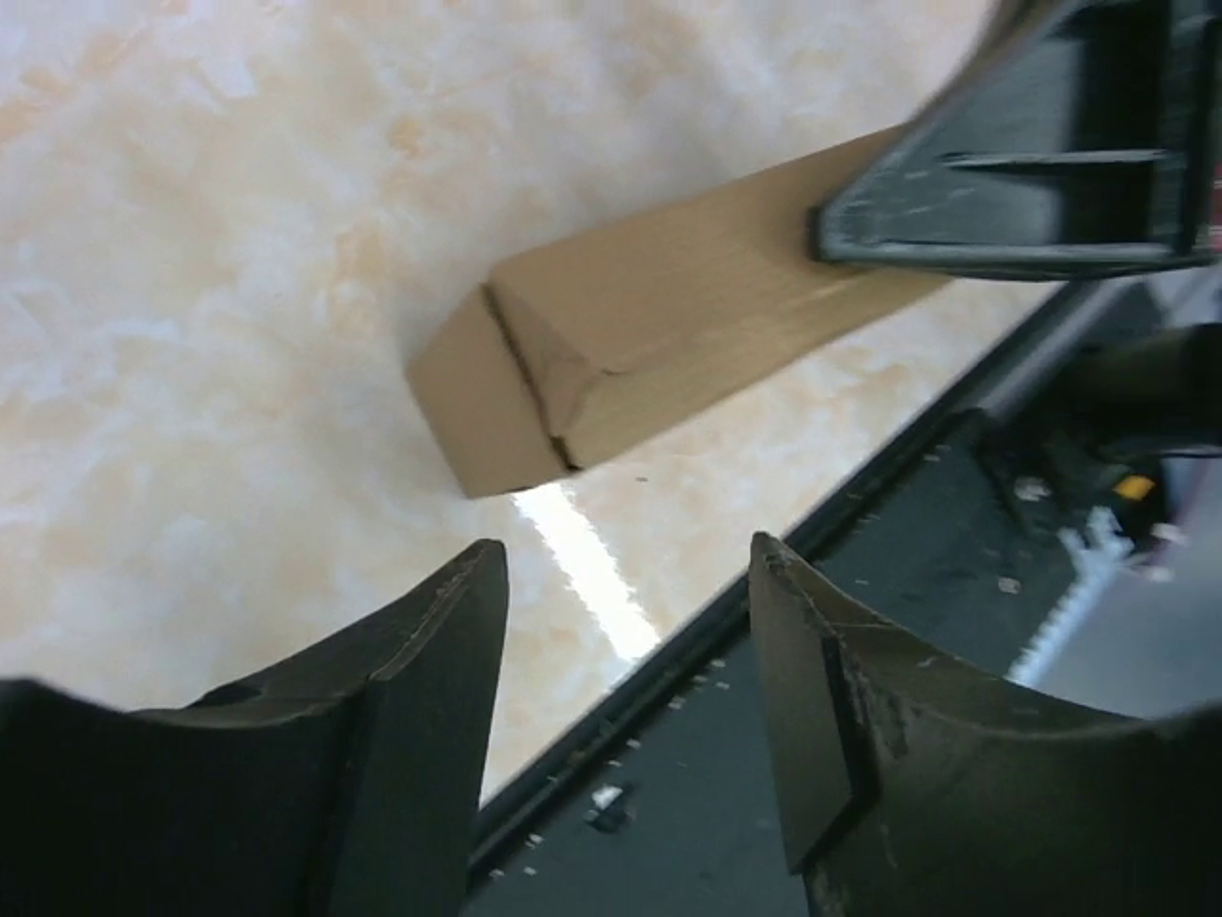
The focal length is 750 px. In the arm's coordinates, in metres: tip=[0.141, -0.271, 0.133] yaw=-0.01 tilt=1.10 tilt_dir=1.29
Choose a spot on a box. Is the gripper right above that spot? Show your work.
Box: pixel (608, 333)
Spot straight below the gripper: (463, 567)
Error right in the picture ≈ -0.001 m
Error up in the picture ≈ 0.048 m
Picture right, in the arm's axes = (cos(yaw), sin(yaw)) = (cos(-0.01), sin(-0.01)) = (1.000, -0.010)
Picture up, in the arm's axes = (-sin(yaw), cos(yaw)) = (0.010, 1.000)
Move = error right × picture right + error up × picture up = -0.001 × (1.000, -0.010) + 0.048 × (0.010, 1.000) = (-0.001, 0.048) m
New position = tip + move = (0.141, -0.271) + (-0.001, 0.048) = (0.140, -0.223) m
Length of the move = √((-0.001)² + 0.048²) = 0.048 m
Lined up (within 0.02 m)? 0.048 ≥ 0.02, so no
